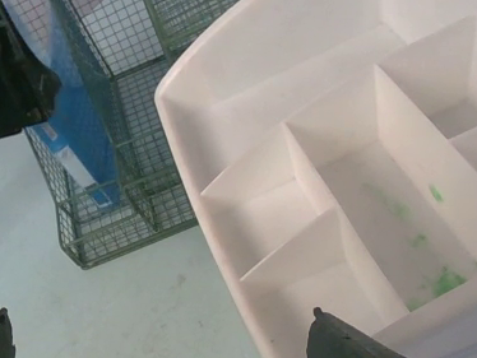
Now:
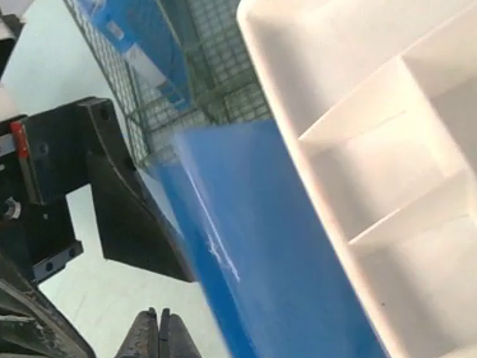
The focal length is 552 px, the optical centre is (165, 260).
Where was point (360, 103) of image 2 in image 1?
[253, 165]
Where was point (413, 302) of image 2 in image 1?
[297, 334]
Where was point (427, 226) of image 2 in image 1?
[310, 269]
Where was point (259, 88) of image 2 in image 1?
[183, 189]
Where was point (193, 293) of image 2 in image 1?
out of view
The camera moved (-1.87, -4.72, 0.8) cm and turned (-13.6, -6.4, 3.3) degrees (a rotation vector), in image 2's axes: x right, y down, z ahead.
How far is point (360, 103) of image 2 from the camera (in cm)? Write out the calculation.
Match in image 1: (253, 165)
Lens distortion: small
Corrected for the turn = (253, 165) rotated by (13.6, 6.4, -3.3) degrees = (317, 10)
Parallax in y = 10 - 103 = -93 px
Pixels from centre = 10 - 260 = -250 px
Depth = (focal length · move down - pixels from centre · move ahead) / parallax = (552 · (-4.72) - (-250) · 0.8) / (-93) = (-2605.44 - (-200)) / (-93) = -2405.44 / (-93) = 25.9 cm
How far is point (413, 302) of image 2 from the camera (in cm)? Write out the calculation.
Match in image 1: (297, 334)
Lens distortion: small
Corrected for the turn = (297, 334) rotated by (13.6, 6.4, -3.3) degrees = (365, 193)
Parallax in y = 193 - 302 = -109 px
Pixels from centre = 193 - 260 = -67 px
Depth = (focal length · move down - pixels from centre · move ahead) / parallax = (552 · (-4.72) - (-67) · 0.8) / (-109) = (-2605.44 - (-53.6)) / (-109) = -2551.84 / (-109) = 23.4 cm
